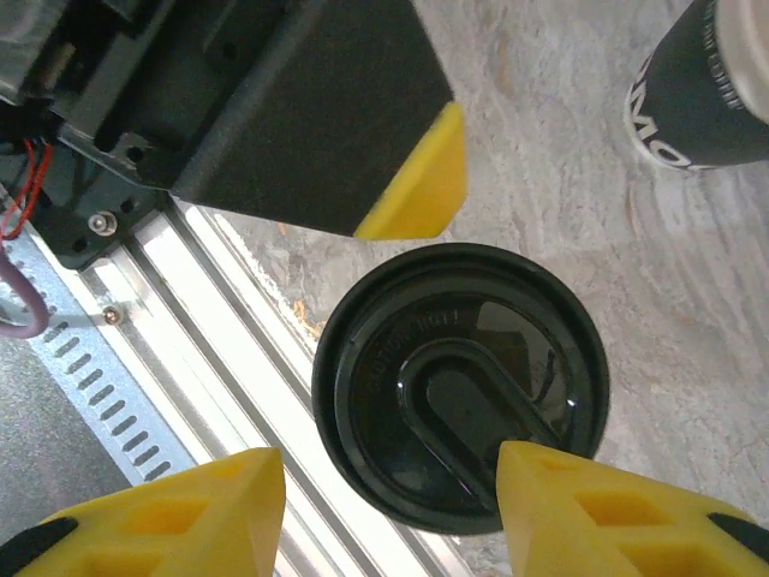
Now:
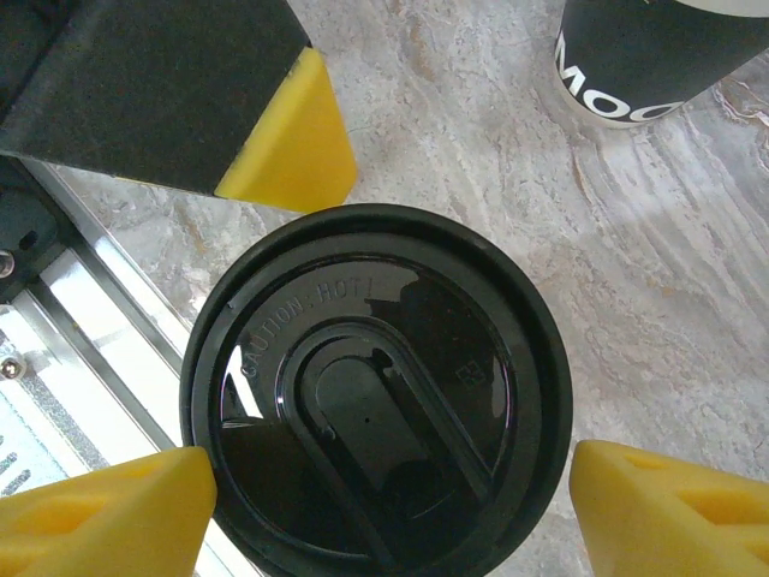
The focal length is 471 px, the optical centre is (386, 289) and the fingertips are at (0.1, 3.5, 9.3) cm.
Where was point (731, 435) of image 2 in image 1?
[714, 444]
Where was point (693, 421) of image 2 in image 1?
[686, 429]
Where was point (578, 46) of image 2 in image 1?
[657, 101]
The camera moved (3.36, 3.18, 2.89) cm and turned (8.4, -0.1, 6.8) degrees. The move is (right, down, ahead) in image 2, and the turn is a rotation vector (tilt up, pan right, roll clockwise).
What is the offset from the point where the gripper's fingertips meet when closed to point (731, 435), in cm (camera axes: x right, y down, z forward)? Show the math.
Match in image 1: (714, 444)
Lens distortion: small
Corrected for the turn = (714, 444) rotated by (-8.4, 0.1, -6.8) degrees = (755, 481)
Parallax in y = 481 - 435 = 46 px
Pixels from centre = 481 - 289 = 192 px
Depth = (focal length * move down - pixels from centre * move ahead) / parallax = (471 * 3.18 - 192 * 2.89) / 46 = (1497.78 - 554.88) / 46 = 942.9 / 46 = 20.5 cm
Right of the camera ≈ 15.2 cm
Down from the camera ≈ 6.5 cm
Offset = (right, down, depth) - fingertips = (15.2, 6.5, 20.5) - (0.1, 3.5, 9.3) = (15.1, 3.0, 11.2) cm
Is that point where the fingertips would close? no
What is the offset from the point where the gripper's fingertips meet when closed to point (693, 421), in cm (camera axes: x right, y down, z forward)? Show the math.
Match in image 1: (686, 429)
Lens distortion: small
Corrected for the turn = (686, 429) rotated by (-8.4, 0.1, -6.8) degrees = (722, 469)
Parallax in y = 469 - 421 = 48 px
Pixels from centre = 469 - 289 = 180 px
Depth = (focal length * move down - pixels from centre * move ahead) / parallax = (471 * 3.18 - 180 * 2.89) / 48 = (1497.78 - 520.2) / 48 = 977.58 / 48 = 20.4 cm
Right of the camera ≈ 13.5 cm
Down from the camera ≈ 5.8 cm
Offset = (right, down, depth) - fingertips = (13.5, 5.8, 20.4) - (0.1, 3.5, 9.3) = (13.4, 2.3, 11.1) cm
Is that point where the fingertips would close? no
